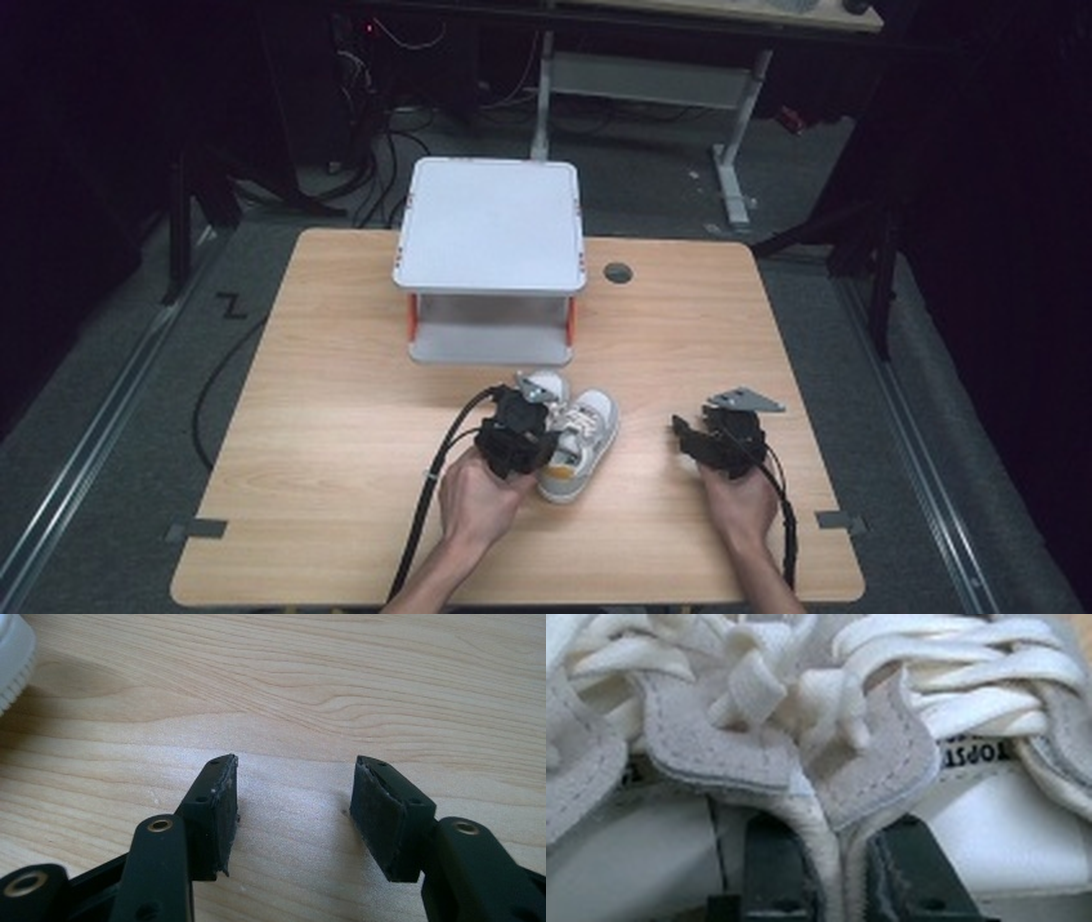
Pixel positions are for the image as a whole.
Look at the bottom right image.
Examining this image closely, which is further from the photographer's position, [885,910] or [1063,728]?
[1063,728]

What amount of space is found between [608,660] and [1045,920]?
3.10 inches

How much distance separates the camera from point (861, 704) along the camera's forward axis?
0.333 ft

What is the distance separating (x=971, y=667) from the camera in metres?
0.107

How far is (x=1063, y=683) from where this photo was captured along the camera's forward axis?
0.350ft

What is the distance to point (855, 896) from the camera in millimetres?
93

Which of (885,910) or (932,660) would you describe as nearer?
(885,910)

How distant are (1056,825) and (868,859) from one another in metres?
0.030

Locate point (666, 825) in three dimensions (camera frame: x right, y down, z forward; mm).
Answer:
(-22, 8, 93)

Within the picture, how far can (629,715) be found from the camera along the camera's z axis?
93 mm

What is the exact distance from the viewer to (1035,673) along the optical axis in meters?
0.106

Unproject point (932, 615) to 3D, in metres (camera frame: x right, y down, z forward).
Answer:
(0.019, -0.026, 0.117)

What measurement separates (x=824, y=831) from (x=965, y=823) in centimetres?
2.2

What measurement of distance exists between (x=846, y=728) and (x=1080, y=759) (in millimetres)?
34

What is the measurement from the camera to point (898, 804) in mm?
93

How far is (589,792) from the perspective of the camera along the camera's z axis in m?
0.081

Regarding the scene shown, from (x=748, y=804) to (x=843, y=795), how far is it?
0.045ft

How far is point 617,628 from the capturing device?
0.318 ft

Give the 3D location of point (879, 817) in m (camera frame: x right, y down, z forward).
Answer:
(0.008, 0.007, 0.094)
